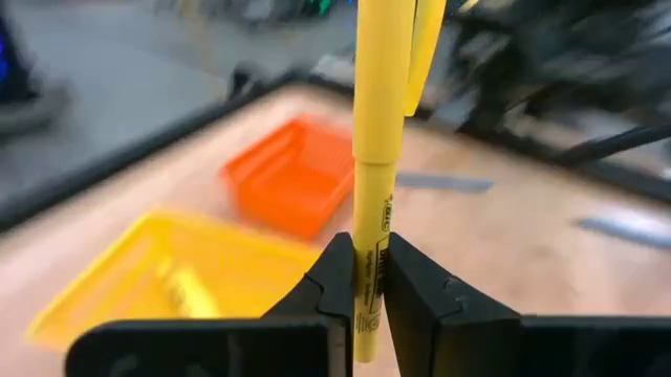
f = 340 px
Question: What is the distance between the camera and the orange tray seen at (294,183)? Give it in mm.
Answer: around 418 millimeters

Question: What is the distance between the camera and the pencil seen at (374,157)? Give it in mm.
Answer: around 83 millimeters

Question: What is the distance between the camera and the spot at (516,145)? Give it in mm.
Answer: around 554 millimeters

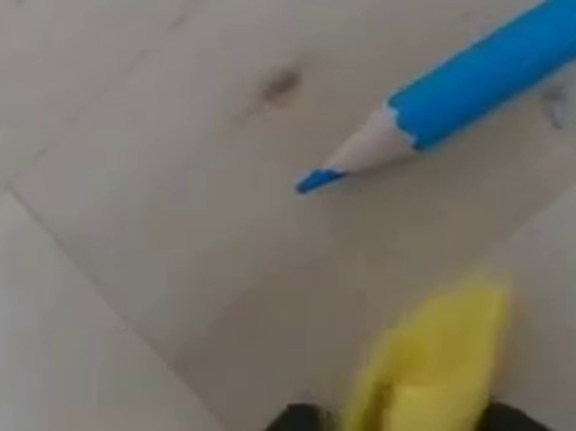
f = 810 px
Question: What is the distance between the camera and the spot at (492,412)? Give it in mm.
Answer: around 97 millimeters

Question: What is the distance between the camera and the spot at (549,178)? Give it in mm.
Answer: around 91 millimeters

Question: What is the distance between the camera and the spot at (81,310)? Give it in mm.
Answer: around 99 millimeters

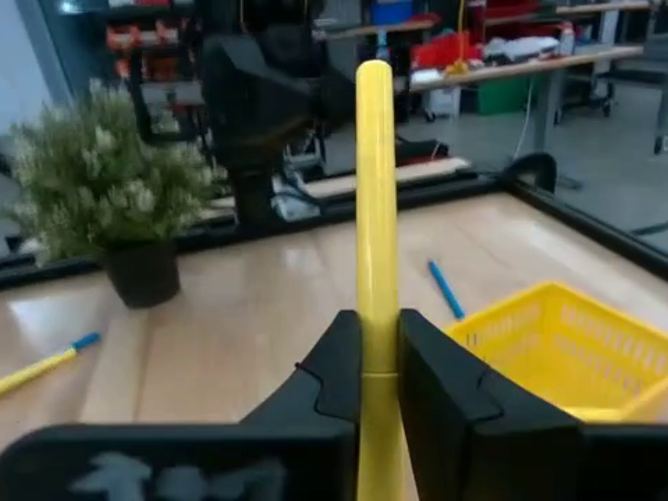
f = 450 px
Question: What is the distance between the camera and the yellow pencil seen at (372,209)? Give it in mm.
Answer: around 103 millimeters

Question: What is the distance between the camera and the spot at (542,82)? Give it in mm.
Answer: around 2863 millimeters

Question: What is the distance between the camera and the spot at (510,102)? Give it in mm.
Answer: around 3963 millimeters

